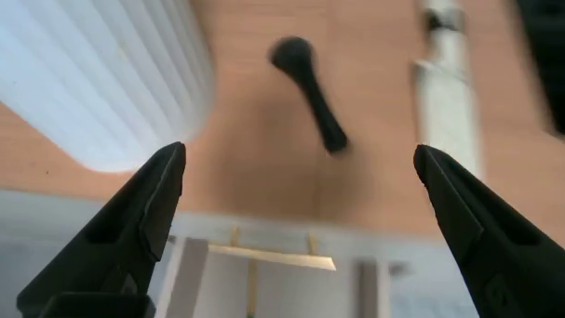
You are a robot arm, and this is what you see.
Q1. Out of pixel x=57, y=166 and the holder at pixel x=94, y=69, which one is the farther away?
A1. pixel x=57, y=166

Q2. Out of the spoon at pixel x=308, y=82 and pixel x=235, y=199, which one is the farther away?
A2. the spoon at pixel x=308, y=82

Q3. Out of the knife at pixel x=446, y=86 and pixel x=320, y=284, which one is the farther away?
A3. pixel x=320, y=284

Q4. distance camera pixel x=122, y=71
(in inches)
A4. 7.9 in

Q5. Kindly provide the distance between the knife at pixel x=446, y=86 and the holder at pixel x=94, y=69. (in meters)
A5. 0.302 m

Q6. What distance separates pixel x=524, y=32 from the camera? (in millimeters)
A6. 358 mm

